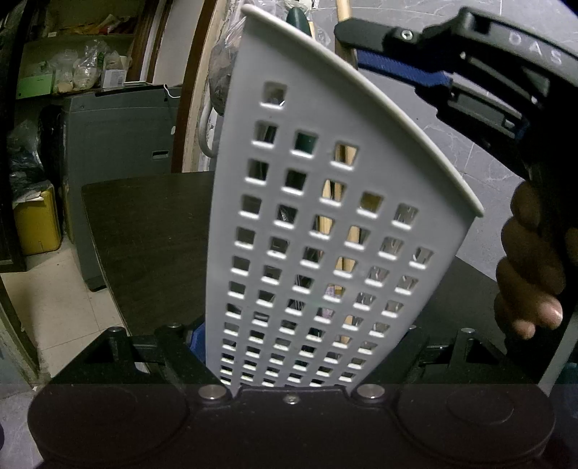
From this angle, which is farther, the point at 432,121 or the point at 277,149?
the point at 432,121

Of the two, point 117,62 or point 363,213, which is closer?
point 363,213

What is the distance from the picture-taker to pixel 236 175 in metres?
0.067

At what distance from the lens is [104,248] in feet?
0.716

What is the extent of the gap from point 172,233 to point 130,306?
11.4cm

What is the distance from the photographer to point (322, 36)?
403 mm

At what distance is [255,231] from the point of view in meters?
0.074

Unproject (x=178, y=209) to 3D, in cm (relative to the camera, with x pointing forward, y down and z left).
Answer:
(32.0, -5.1, 14.4)

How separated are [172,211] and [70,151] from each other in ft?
2.593

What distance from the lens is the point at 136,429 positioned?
0.040 meters

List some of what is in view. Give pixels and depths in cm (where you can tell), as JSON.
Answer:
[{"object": "grey cabinet", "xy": [115, 144], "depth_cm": 79.8}, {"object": "white perforated utensil holder", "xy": [325, 223]}, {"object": "dark green handle", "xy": [305, 143]}, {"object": "dark table", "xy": [144, 237], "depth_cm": 25.0}]

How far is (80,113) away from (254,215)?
3.330ft

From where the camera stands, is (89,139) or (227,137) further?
(89,139)

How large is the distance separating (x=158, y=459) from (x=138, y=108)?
42.92 inches

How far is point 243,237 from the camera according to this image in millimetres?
79

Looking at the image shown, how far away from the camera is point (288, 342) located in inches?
3.82

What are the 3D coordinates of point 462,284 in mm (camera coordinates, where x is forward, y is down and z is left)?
(338, 50, -248)

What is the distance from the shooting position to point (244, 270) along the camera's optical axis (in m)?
0.085
